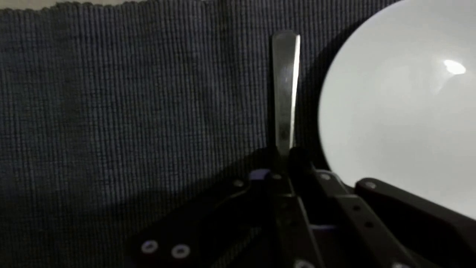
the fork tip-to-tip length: 8 centimeters.
